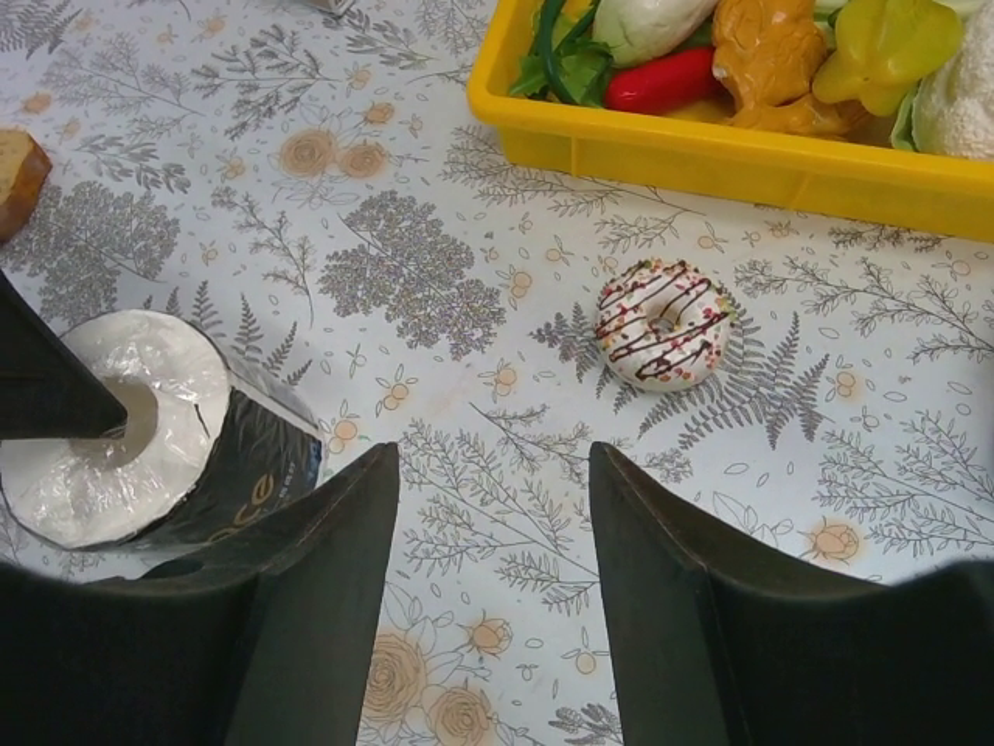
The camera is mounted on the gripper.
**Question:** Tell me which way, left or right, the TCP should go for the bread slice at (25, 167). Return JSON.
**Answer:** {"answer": "left"}

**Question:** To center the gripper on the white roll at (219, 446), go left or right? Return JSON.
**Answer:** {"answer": "left"}

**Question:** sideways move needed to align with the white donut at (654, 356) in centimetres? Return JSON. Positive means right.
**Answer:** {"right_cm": 7.8}

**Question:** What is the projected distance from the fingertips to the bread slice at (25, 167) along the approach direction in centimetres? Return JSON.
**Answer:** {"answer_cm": 29.1}

